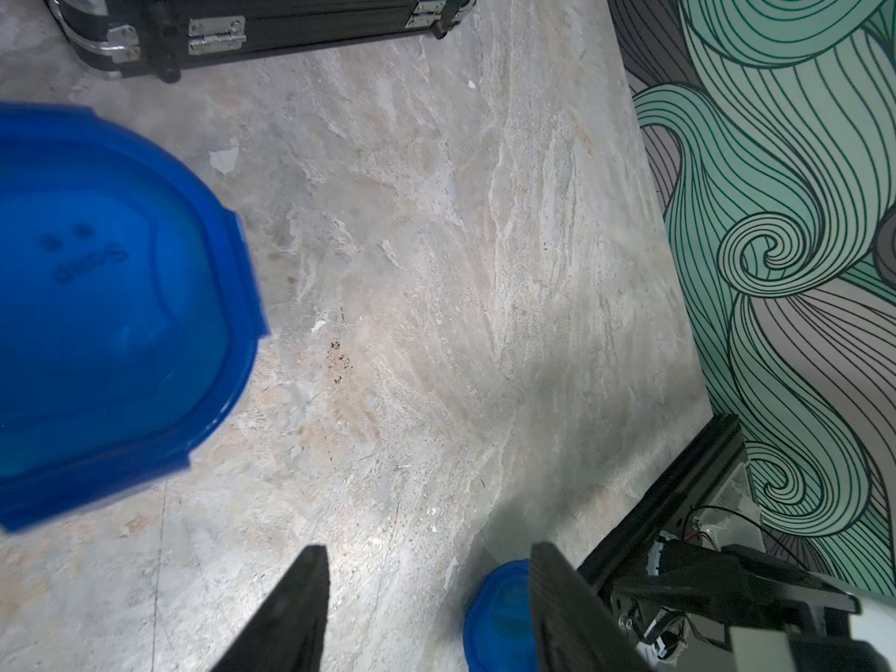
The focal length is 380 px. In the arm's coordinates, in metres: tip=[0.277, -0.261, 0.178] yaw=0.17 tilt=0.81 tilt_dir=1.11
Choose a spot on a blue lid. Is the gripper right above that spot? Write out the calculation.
Blue lid: pixel (82, 325)
Where the gripper would land: (285, 469)
Gap right in the image ≈ -0.076 m
Gap up in the image ≈ 0.052 m
Image right, in the arm's axes = (cos(yaw), sin(yaw)) = (cos(0.17), sin(0.17)) = (0.986, 0.169)
Image up, in the arm's axes = (-sin(yaw), cos(yaw)) = (-0.169, 0.986)
Move = gap right × image right + gap up × image up = -0.076 × (0.986, 0.169) + 0.052 × (-0.169, 0.986) = (-0.084, 0.038) m
New position = tip + move = (0.277, -0.261) + (-0.084, 0.038) = (0.193, -0.223) m
Distance to move = √((-0.084)² + 0.038²) = 0.092 m
Lined up (within 0.02 m)? 0.092 ≥ 0.02, so no
